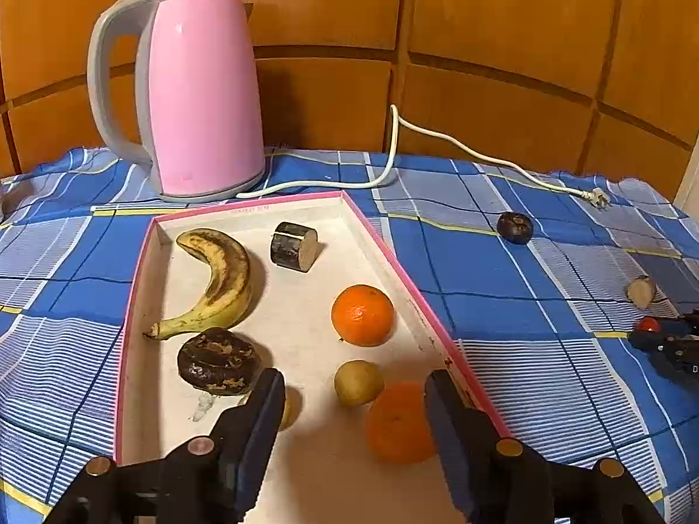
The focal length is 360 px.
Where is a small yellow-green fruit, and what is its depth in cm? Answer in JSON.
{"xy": [357, 382], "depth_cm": 18.7}
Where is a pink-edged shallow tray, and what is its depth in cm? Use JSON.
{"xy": [331, 514], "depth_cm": 14.8}
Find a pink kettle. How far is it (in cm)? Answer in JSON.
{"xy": [198, 110], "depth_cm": 30.7}
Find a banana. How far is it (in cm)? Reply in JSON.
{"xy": [227, 295], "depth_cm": 22.9}
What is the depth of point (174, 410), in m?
0.18
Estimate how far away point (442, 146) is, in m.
0.55
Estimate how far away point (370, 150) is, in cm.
55.2
